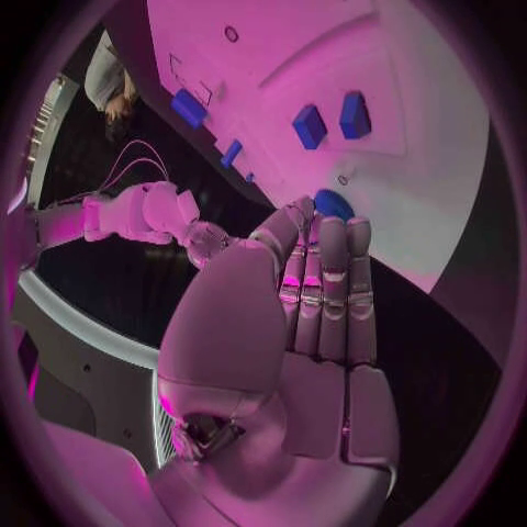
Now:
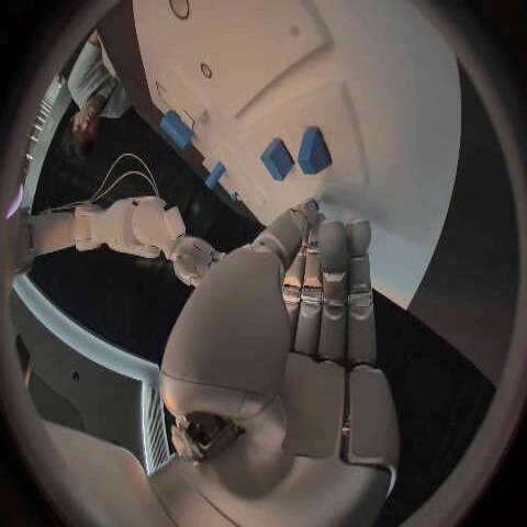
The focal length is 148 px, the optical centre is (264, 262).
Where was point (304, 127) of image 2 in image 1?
[345, 91]
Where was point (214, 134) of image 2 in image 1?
[232, 108]
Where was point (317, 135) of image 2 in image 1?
[360, 99]
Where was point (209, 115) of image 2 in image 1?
[227, 88]
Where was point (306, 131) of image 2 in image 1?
[348, 94]
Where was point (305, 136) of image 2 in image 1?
[347, 99]
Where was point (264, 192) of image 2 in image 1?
[284, 170]
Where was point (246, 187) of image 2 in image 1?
[264, 166]
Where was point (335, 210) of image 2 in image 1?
[366, 185]
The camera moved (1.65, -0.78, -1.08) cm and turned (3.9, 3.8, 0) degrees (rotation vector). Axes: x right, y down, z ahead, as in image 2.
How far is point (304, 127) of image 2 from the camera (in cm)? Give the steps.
In image 1: (345, 91)
Lens distortion: too large to triangulate
Depth by eye ≈ 7.2 cm
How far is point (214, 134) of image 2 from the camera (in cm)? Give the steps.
In image 1: (232, 108)
Lens distortion: too large to triangulate
Depth by eye ≈ 16.4 cm
